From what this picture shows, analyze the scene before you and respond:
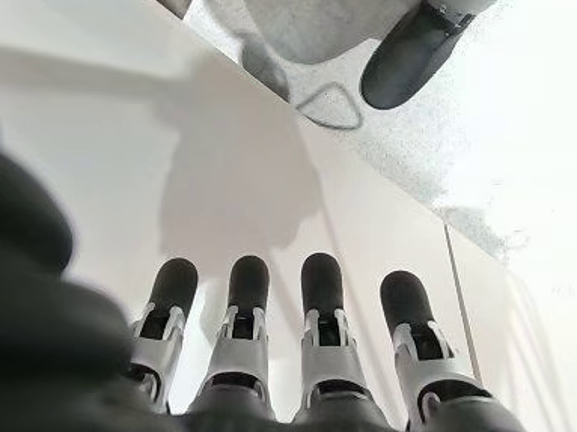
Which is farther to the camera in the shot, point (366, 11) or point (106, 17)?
point (366, 11)

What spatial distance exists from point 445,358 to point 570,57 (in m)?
0.508

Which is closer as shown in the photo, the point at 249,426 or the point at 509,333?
the point at 249,426

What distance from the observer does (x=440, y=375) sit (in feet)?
0.304

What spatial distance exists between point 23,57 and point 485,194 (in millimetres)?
476

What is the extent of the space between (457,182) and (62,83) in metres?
0.438

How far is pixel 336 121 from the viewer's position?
559mm

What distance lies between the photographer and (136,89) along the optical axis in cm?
29.2

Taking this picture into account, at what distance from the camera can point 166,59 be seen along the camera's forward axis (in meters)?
0.376

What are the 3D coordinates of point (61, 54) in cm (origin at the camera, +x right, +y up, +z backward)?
(-13.3, 9.3, -26.6)

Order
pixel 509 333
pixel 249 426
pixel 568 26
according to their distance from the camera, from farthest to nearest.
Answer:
pixel 568 26 > pixel 509 333 > pixel 249 426

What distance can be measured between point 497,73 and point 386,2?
5.46 inches

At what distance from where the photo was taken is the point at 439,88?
1.748ft

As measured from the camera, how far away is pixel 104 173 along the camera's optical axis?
0.194 m

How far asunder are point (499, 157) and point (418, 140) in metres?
0.088

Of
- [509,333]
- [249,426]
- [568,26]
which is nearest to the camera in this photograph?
[249,426]

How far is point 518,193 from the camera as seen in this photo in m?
0.535

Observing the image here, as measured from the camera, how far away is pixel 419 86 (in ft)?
1.754

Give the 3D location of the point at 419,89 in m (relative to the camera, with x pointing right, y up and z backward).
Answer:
(0.142, 0.136, -0.536)

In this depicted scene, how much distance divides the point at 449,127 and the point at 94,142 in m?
0.427

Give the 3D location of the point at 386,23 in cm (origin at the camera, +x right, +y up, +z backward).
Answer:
(10.2, 20.3, -52.8)

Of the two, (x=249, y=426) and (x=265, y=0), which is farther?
(x=265, y=0)

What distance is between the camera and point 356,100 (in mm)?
549
